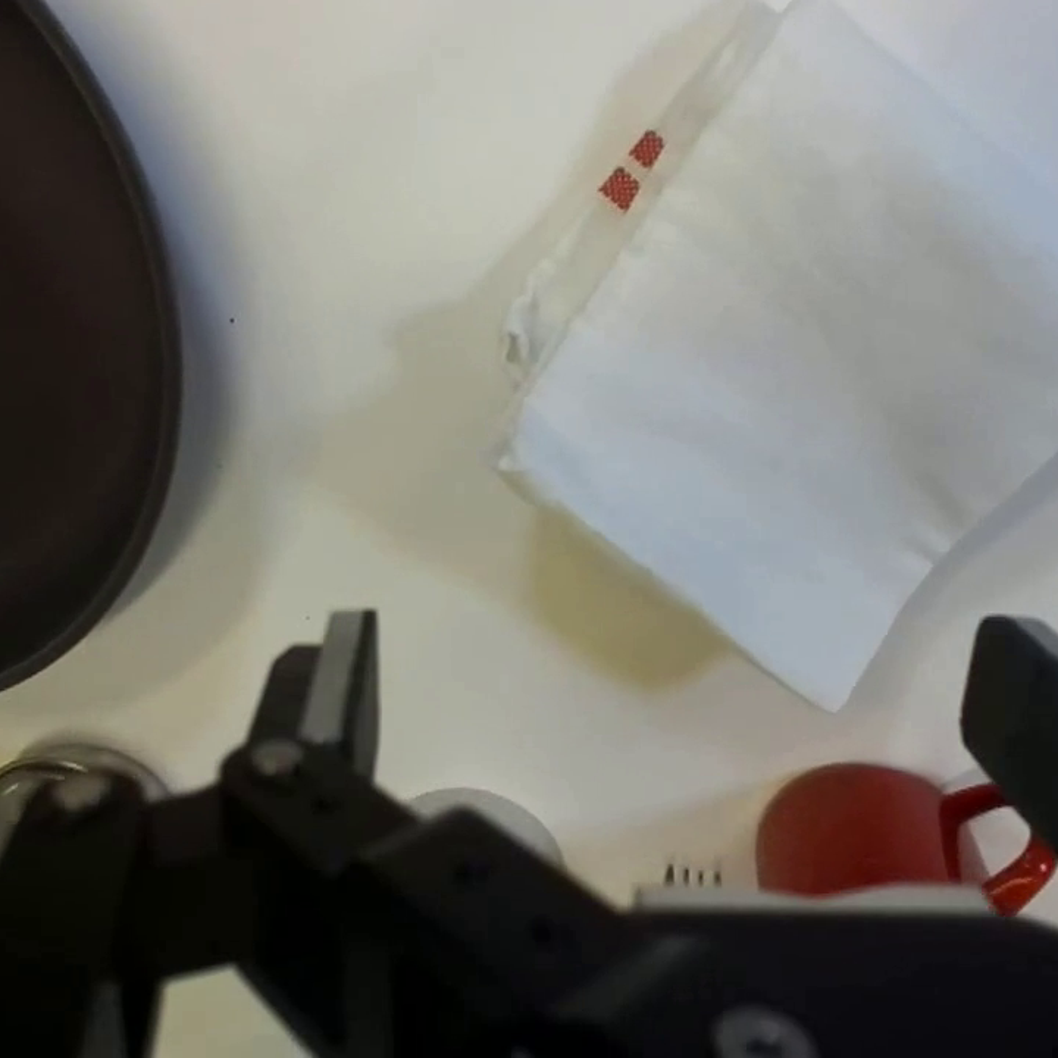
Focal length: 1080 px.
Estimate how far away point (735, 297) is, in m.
0.335
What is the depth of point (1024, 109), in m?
0.325
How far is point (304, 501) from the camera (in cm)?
42.2
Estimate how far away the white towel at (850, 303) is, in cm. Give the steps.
Actual span ≈ 16.3 cm
Opposite edges: (632, 560), (986, 143)
Span in the image = √((986 − 632)² + (560 − 143)²) = 547 px
Depth = focal length × actual span ÷ span in the image = 1080 × 16.3 ÷ 547 = 32.2 cm
